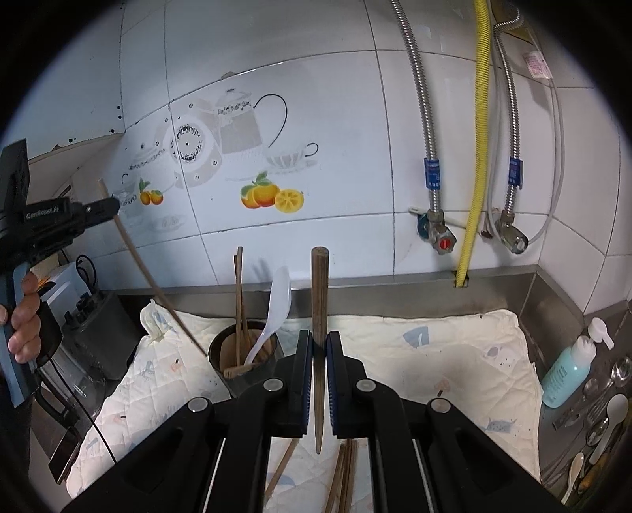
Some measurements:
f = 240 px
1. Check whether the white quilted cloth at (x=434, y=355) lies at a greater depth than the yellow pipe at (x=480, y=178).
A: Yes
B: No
A
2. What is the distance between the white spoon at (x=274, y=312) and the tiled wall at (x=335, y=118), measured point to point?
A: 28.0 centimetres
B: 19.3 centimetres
A
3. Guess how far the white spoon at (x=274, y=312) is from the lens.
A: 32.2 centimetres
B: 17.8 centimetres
A
